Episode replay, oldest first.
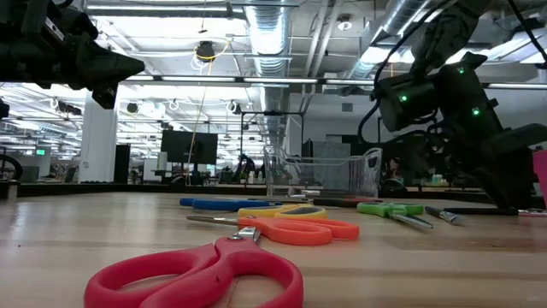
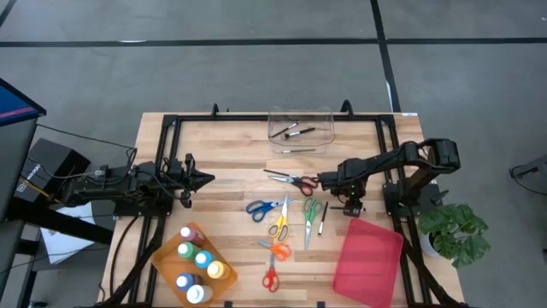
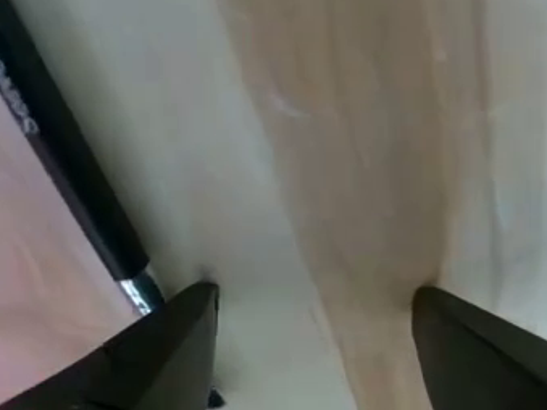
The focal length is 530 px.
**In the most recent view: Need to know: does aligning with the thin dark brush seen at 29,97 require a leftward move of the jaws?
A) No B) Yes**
B)

